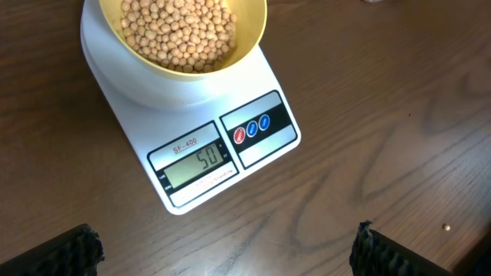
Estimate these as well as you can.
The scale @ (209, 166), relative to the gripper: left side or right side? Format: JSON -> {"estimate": "left"}
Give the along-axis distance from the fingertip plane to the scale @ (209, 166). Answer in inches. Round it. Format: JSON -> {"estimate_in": 6}
